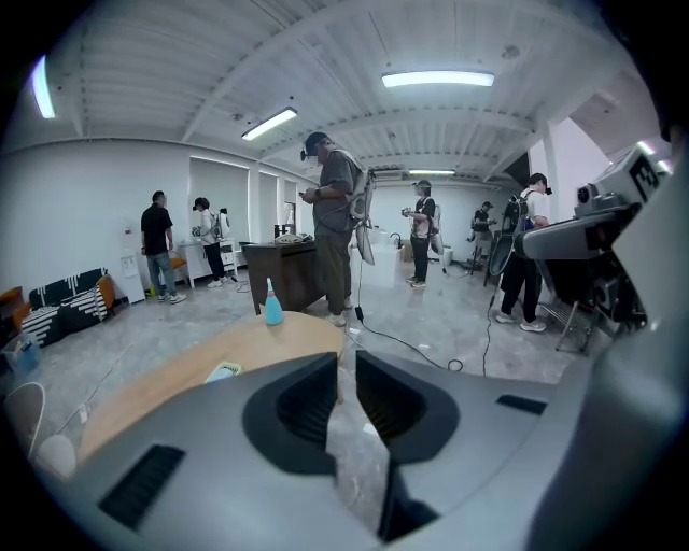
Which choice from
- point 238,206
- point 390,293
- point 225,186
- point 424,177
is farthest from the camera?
point 424,177

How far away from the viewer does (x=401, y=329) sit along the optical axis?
139.6 centimetres

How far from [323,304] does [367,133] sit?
3.35 meters

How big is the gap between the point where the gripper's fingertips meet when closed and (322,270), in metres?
1.21

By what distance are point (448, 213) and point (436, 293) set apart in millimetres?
3452

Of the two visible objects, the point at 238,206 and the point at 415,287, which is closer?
the point at 415,287

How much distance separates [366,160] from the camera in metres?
3.83

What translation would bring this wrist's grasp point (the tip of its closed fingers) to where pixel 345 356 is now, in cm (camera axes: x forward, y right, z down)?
(96.9, -1.1, 53.5)

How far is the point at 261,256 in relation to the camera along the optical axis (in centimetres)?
123.6

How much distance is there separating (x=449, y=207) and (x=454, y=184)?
2.303ft

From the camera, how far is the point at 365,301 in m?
1.98

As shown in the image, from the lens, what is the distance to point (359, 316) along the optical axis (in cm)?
140.1

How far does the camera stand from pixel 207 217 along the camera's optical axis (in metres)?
1.99

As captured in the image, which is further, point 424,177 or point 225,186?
point 424,177

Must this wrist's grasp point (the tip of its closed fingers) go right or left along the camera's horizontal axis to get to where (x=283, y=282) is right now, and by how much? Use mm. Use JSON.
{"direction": "left", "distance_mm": 487}

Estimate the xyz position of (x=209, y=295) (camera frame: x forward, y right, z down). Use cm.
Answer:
(195.7, -199.1, 31.0)

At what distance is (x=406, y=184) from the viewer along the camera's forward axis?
4.39 meters

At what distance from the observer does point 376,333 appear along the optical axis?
135.3 centimetres

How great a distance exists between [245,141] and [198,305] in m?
3.37

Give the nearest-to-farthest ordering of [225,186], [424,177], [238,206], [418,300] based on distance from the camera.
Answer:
[418,300] < [225,186] < [238,206] < [424,177]

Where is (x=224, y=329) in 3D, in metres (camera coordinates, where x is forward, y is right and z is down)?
(1.286, -1.148, 0.529)

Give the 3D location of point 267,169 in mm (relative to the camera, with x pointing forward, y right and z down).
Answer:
(3730, -2128, -2872)

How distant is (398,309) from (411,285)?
946 mm

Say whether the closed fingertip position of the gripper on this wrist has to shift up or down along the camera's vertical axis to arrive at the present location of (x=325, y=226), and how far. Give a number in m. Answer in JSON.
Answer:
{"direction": "up", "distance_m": 0.413}

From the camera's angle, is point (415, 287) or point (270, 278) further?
point (415, 287)

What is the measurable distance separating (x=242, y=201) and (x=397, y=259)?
3.79 m

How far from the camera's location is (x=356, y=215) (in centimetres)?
120.9
